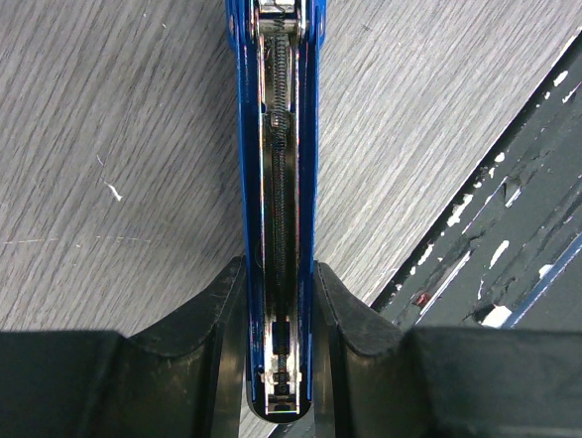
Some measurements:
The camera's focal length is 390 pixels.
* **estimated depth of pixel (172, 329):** 7.9 centimeters
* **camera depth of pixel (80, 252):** 14.5 centimeters
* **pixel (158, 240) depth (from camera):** 14.9 centimeters
